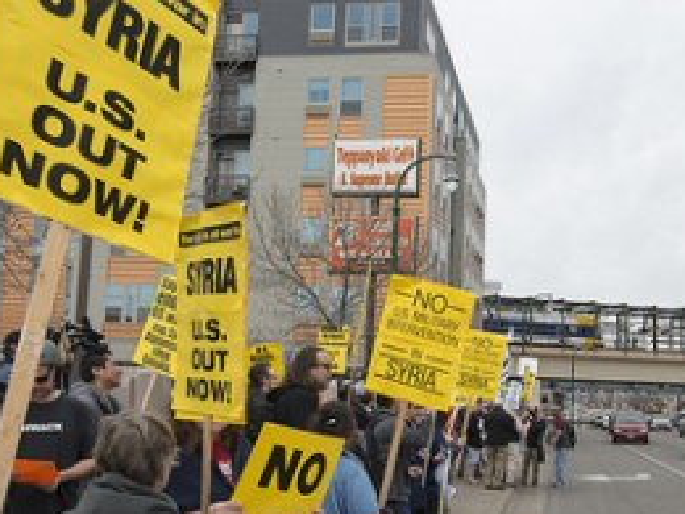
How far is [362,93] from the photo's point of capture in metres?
40.4

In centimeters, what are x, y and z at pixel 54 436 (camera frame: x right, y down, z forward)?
(-171, 107, 482)

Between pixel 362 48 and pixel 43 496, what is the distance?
38285mm

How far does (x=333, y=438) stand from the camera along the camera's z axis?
3895mm

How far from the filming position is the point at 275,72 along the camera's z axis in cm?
4153

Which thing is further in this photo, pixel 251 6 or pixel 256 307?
pixel 251 6

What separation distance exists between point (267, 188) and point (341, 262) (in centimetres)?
1255

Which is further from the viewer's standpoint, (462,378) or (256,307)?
(256,307)

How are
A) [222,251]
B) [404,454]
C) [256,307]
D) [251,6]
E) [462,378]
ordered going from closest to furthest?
[222,251], [404,454], [462,378], [256,307], [251,6]

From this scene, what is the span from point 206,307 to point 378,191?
28.4 metres

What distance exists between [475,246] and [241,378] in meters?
55.3

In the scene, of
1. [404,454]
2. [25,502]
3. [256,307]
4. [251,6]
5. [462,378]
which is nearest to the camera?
[25,502]

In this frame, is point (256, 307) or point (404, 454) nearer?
point (404, 454)

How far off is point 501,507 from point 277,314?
20.9 metres

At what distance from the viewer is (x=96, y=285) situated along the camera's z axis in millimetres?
39283

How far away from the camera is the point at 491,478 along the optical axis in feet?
62.0

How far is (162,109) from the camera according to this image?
9.18 ft

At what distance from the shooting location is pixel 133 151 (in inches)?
105

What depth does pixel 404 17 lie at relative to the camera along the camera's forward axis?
4127 cm

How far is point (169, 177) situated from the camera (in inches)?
109

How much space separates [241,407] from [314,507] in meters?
0.80

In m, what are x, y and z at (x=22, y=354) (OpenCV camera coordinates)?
(-0.78, 0.24, 2.01)

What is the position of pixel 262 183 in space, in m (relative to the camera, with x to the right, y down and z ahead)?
(-3.74, -3.34, 39.40)
